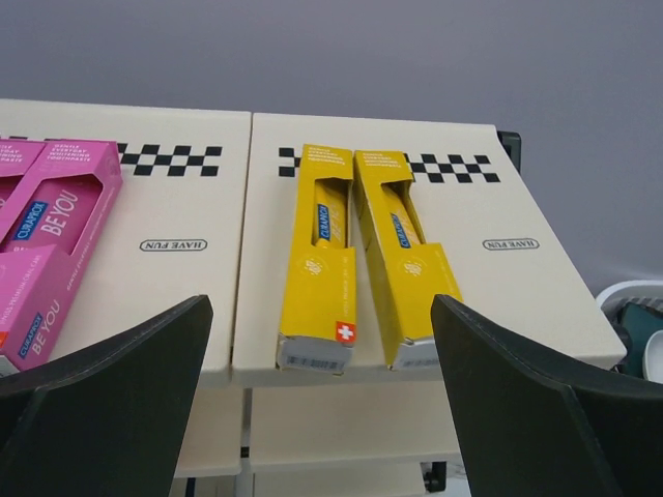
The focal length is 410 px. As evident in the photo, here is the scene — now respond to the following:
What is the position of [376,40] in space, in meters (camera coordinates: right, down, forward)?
(0.042, -0.211, 0.399)

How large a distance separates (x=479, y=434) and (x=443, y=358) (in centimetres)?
3.3

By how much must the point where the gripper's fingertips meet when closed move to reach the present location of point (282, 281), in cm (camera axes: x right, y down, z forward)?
(-2.5, -0.2, 9.7)

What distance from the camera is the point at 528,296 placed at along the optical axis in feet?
0.850

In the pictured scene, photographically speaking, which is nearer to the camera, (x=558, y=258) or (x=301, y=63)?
(x=558, y=258)

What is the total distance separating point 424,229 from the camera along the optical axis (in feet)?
0.962

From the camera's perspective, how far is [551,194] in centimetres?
53.7

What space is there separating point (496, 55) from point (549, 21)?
5.2 centimetres

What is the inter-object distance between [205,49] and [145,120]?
0.123 metres

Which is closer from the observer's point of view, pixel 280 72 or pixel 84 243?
pixel 84 243

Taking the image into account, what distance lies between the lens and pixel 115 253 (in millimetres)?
249

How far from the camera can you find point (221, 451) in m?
0.362

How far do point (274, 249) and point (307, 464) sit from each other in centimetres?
22.2

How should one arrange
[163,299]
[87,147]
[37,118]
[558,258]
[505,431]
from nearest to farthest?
[505,431] < [163,299] < [87,147] < [558,258] < [37,118]

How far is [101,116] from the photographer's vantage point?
334 millimetres

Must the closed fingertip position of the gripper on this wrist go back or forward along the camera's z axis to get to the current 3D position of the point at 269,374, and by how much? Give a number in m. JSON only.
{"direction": "forward", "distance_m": 0.060}

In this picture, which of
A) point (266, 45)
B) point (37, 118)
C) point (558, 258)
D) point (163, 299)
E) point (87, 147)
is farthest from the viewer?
point (266, 45)

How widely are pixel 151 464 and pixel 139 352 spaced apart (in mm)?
31

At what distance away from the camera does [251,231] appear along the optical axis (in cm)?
27.1

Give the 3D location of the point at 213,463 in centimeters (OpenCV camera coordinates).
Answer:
(-10.6, 18.5, 35.5)

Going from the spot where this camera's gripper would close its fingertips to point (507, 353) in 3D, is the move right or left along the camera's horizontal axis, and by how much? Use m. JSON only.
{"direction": "right", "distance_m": 0.044}

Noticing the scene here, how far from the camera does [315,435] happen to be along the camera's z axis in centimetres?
38.2

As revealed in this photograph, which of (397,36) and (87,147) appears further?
(397,36)

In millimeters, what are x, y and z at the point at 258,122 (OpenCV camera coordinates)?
(-66, -114, 352)

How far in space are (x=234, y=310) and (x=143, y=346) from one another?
0.133 m

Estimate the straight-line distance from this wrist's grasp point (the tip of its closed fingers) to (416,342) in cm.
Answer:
6.5

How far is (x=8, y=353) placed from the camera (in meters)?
0.169
